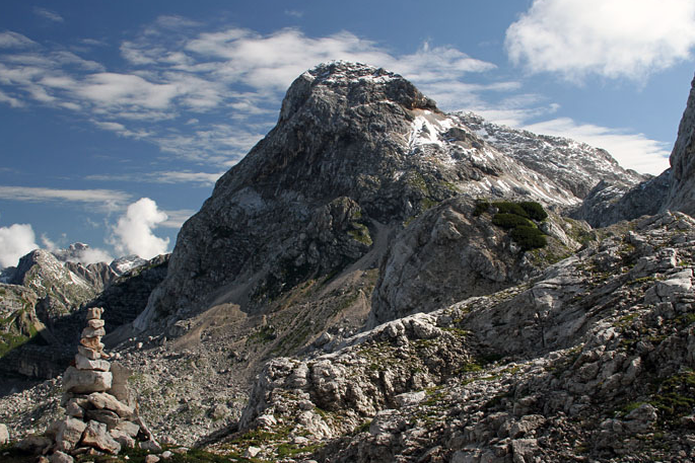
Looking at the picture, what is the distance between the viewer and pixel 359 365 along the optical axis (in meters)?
29.1

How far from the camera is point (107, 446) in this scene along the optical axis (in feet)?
50.3

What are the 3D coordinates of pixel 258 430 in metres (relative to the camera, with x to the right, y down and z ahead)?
(-4.35, 9.82, 24.79)

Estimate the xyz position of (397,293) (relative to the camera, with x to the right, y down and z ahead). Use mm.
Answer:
(5216, 6454, 51619)

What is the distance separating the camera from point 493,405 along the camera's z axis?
19.7 m

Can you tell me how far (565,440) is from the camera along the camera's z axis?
15.7 metres

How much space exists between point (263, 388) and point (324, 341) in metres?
21.3

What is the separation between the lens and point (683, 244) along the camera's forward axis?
97.6ft

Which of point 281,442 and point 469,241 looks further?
point 469,241

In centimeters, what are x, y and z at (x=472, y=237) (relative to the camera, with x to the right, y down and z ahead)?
(1309, 69, 5181)

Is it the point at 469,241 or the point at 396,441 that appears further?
the point at 469,241

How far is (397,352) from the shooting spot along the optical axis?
30211mm

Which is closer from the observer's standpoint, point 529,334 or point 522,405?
point 522,405

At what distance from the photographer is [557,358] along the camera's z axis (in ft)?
70.0

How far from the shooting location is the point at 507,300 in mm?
32306

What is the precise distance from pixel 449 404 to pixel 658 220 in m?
26.2

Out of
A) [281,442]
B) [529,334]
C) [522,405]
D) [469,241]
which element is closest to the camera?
[522,405]

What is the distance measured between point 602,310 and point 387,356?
12308 millimetres

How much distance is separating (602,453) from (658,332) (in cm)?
595

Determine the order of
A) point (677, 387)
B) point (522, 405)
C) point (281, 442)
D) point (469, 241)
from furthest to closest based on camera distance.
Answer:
1. point (469, 241)
2. point (281, 442)
3. point (522, 405)
4. point (677, 387)

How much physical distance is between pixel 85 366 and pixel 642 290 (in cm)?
2547

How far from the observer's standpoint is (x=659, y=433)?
14.0 meters

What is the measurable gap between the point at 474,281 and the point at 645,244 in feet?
63.2
